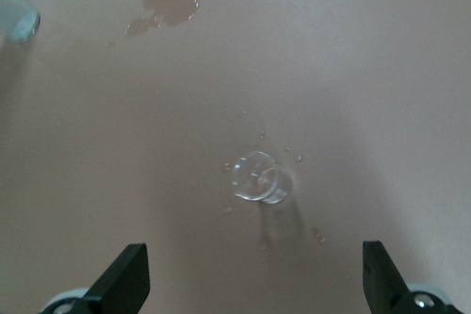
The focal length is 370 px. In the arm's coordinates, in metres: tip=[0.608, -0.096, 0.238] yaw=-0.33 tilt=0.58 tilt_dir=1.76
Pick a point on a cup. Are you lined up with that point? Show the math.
Cup: pixel (261, 180)
Where the gripper would land: (343, 251)
Offset right in the image ≈ -0.093 m
Offset up in the image ≈ 0.084 m
Image right, in the arm's axes = (cos(yaw), sin(yaw)) = (cos(-0.33), sin(-0.33)) = (0.946, -0.324)
Image up, in the arm's axes = (-sin(yaw), cos(yaw)) = (0.324, 0.946)
Move = offset right × image right + offset up × image up = -0.093 × (0.946, -0.324) + 0.084 × (0.324, 0.946) = (-0.061, 0.110) m
Target = tip + move = (0.608, -0.096) + (-0.061, 0.110) = (0.547, 0.014) m
Distance to move = √((-0.061)² + 0.110²) = 0.126 m
Lined up (within 0.02 m)? 0.126 ≥ 0.02, so no
